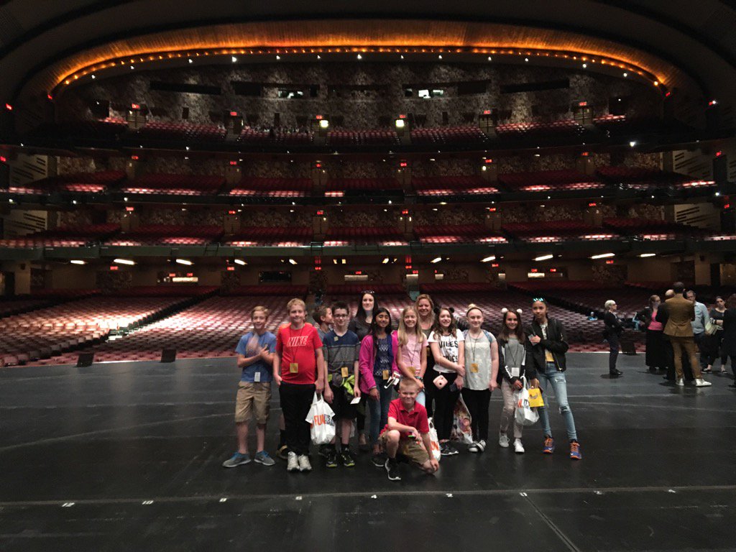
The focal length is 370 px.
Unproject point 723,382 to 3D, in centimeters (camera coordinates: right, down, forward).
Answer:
(719, 214, 750)

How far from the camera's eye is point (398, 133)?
89.9 ft

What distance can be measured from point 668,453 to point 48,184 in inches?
1200

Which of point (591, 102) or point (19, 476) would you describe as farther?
point (591, 102)

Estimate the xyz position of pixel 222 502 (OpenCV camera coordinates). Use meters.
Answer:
(-1.29, 2.01, 3.29)

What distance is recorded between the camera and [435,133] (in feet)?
89.2

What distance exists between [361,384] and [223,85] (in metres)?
29.7

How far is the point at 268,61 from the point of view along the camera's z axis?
2673 centimetres

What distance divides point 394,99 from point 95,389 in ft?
87.8

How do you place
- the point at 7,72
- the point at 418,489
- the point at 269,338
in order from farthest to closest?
the point at 7,72 → the point at 269,338 → the point at 418,489

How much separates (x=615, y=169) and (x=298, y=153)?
70.8 feet

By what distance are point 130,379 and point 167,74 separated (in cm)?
2634

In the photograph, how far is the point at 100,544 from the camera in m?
2.73

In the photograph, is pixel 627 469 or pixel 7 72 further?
pixel 7 72

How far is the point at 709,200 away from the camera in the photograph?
22.8 m

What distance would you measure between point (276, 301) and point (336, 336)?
18357mm

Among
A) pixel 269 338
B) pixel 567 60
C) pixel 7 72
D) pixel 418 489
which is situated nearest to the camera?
pixel 418 489

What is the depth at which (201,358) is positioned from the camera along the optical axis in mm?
11570

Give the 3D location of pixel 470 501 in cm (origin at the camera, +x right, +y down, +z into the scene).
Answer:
(90, 197, 325)

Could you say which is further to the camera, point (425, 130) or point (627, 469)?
point (425, 130)

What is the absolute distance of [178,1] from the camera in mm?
20906

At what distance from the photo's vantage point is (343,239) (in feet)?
78.6

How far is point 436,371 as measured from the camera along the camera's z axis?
4.23 m
